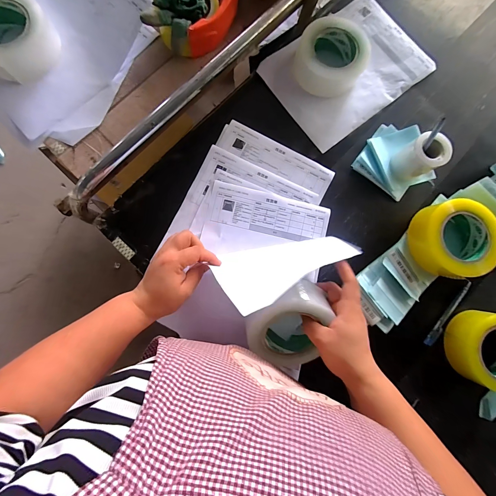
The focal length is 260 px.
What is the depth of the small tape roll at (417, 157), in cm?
43.8
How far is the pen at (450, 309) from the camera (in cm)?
43.8
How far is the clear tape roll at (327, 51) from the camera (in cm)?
47.2
